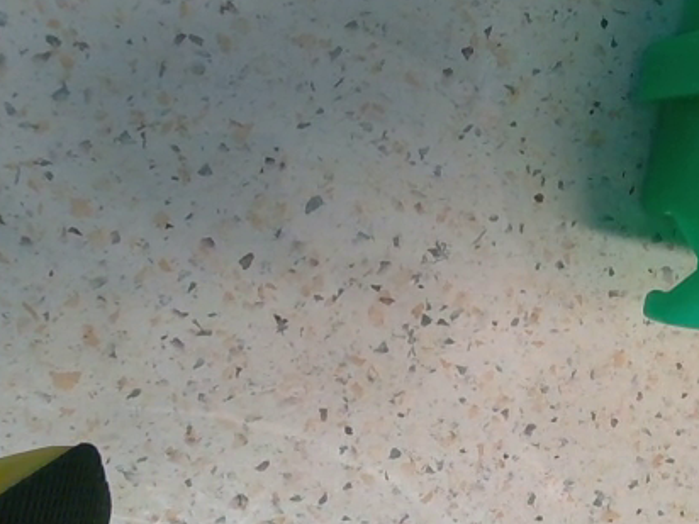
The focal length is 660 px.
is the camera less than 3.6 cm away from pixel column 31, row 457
no
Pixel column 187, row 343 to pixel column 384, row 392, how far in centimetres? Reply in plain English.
Approximately 4.5 cm.
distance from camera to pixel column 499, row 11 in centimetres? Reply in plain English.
Close to 14.8 cm.
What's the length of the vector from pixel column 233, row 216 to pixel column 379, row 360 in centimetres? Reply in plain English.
Estimated: 4.6 cm.
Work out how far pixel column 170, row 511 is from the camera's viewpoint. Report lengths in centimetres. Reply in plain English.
Pixel column 170, row 511 sits about 14.7 cm away.
